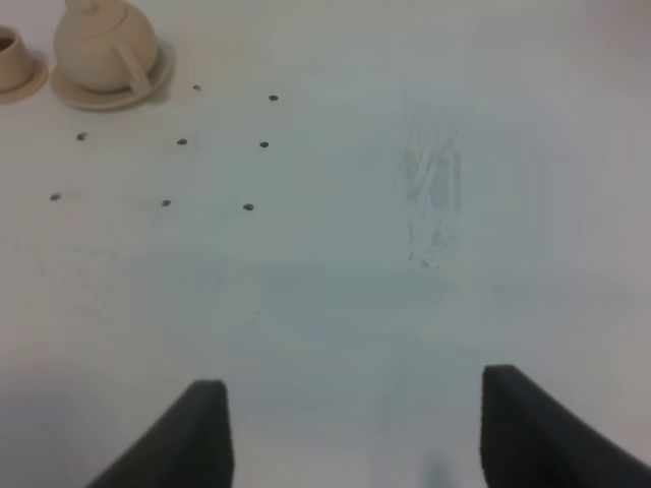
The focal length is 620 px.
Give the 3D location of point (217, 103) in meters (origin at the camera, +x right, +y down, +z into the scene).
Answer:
(-0.097, -0.125, 0.546)

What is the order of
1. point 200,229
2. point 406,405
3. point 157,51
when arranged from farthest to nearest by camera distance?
point 157,51 > point 200,229 > point 406,405

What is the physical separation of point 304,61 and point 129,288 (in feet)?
0.912

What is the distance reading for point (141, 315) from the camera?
1.343ft

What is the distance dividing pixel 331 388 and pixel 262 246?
0.121 m

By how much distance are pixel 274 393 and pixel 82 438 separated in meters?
0.111

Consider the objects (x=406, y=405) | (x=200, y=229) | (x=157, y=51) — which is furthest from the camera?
(x=157, y=51)

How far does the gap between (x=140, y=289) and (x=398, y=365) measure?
181 millimetres

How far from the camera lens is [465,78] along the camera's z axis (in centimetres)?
55.8

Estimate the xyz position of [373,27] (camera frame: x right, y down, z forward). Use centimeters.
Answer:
(4.5, -21.2, 60.8)

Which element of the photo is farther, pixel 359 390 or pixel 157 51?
pixel 157 51

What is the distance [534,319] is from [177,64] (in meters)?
0.391

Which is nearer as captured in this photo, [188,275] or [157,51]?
[188,275]

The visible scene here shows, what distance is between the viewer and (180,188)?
1.586 feet

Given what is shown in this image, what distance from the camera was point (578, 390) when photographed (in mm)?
369

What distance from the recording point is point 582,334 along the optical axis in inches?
15.43

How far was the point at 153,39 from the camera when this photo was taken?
0.547 metres

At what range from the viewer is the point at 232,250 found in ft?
1.450

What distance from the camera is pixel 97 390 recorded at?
1.235 feet

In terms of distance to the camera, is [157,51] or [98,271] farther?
[157,51]

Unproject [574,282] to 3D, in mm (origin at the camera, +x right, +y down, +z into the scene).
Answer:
(165, 25, 418)

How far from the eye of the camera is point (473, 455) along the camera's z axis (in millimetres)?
345

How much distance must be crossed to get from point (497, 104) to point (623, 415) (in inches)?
11.06
